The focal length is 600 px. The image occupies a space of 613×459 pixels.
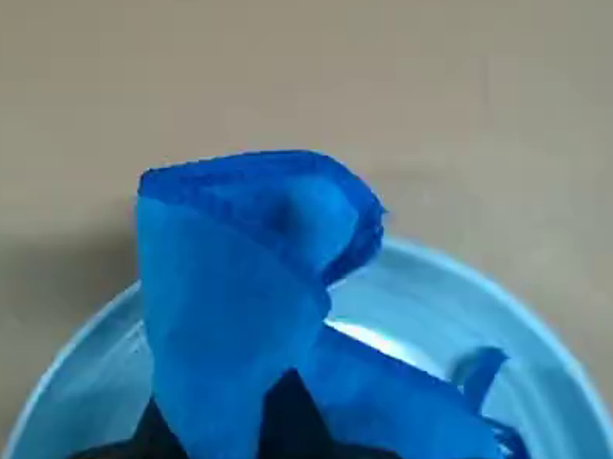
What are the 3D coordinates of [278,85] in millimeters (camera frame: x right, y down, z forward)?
(-10, -52, 214)

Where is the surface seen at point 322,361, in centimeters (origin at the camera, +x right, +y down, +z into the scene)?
(0.4, 3.3, 15.2)

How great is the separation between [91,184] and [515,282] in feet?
0.505

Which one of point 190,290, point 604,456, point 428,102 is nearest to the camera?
point 190,290

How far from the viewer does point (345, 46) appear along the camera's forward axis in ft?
0.709

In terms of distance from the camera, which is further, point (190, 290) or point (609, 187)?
point (609, 187)

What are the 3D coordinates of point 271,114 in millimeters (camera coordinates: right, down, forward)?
(-13, -41, 213)

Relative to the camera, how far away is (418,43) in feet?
0.714

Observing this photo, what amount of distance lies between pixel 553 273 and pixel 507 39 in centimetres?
8.7

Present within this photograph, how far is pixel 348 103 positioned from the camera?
0.215 m

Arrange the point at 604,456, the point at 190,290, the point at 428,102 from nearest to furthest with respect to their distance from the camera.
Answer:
1. the point at 190,290
2. the point at 604,456
3. the point at 428,102

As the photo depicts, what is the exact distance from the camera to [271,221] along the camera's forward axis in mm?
148

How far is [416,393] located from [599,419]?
0.228 ft

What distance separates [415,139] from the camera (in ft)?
0.707

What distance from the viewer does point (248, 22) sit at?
21.4cm

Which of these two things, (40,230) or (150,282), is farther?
(40,230)

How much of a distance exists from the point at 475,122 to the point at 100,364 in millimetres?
154

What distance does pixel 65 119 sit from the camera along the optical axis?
0.208 meters

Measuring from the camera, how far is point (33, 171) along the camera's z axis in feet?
0.677

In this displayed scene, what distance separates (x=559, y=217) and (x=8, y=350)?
20.0cm

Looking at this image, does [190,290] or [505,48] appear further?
[505,48]

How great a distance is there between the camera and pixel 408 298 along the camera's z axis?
7.93 inches

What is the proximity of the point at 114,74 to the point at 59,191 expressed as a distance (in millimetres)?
47
